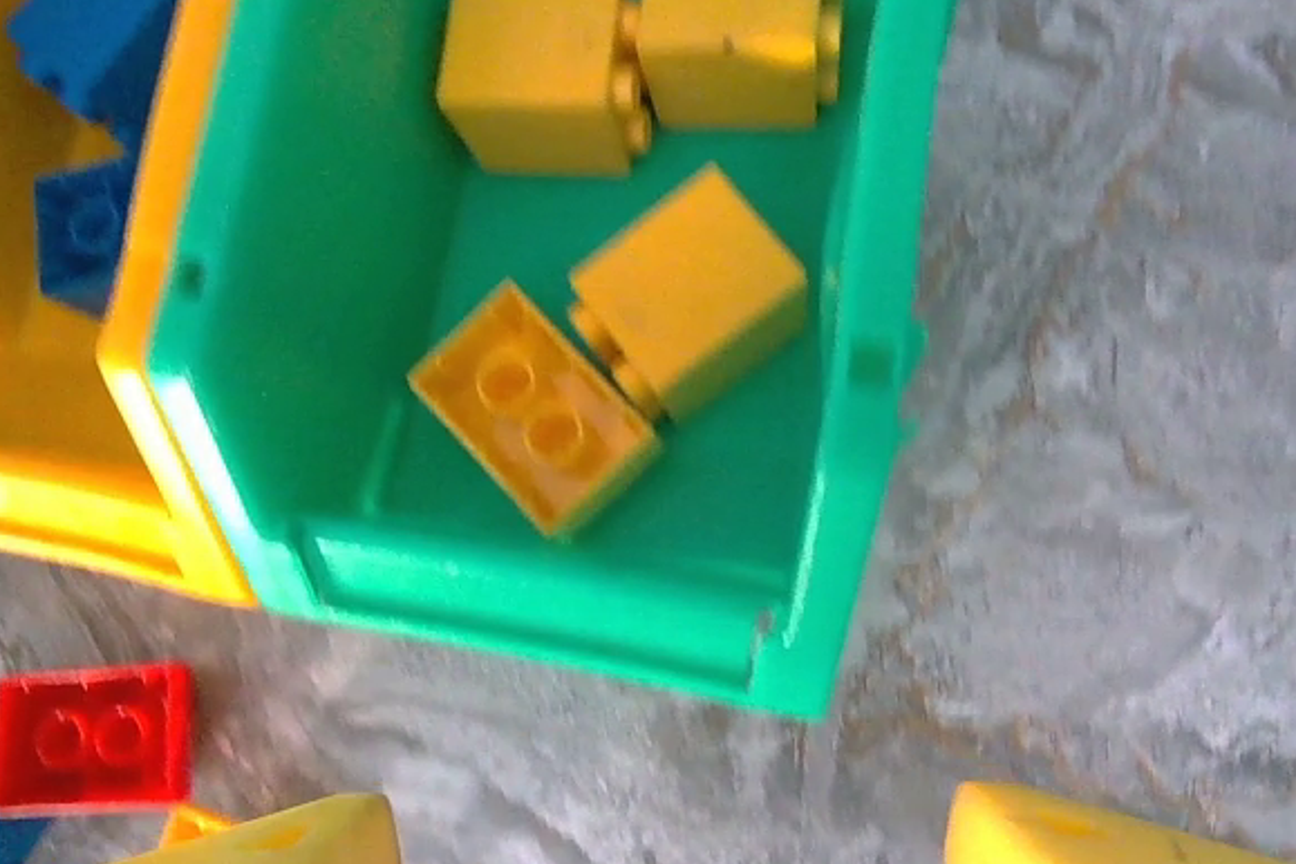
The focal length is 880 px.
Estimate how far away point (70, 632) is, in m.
0.23
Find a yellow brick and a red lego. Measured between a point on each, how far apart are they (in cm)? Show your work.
Yellow brick: pixel (692, 296), depth ≈ 17.7 cm
Red lego: pixel (86, 739), depth ≈ 20.3 cm
Difference across the image ≈ 17.1 cm
Depth difference = 20.3 - 17.7 = 2.6 cm
Straight-line distance = sqrt(difference across the image^2 + depth difference^2) = sqrt(17.1^2 + 2.6^2) = 17.3 cm
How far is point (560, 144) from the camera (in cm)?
20.4
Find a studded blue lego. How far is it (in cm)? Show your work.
Position in the image: (81, 207)
Edge pixels: (65, 302), (87, 167)
Size in pixels = sqrt((87 - 65)^2 + (302 - 167)^2) = 137 px
Actual size ≈ 3.4 cm
Distance = focal length * actual size / size in pixels = 880 * 3.4 / 137 = 21.8 cm
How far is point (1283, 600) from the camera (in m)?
0.18
